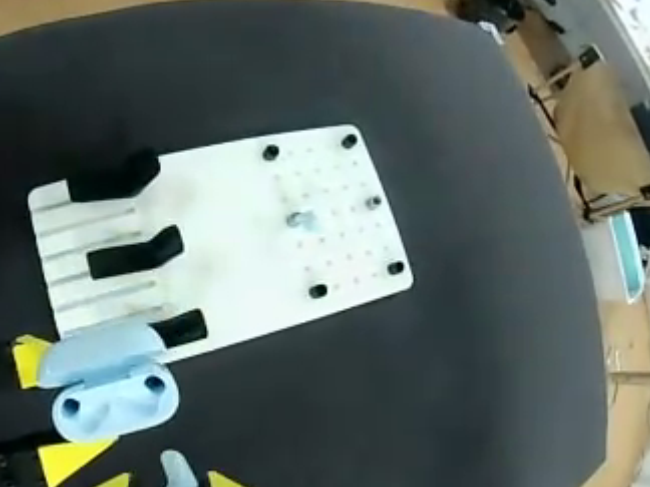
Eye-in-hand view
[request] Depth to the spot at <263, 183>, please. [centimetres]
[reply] 34.6 cm
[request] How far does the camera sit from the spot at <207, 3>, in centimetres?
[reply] 38.8 cm
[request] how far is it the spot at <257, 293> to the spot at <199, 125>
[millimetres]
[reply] 152 mm
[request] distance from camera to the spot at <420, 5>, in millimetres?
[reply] 1769 mm
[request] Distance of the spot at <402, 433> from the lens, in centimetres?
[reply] 35.3 cm
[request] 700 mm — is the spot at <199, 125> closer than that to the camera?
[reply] yes
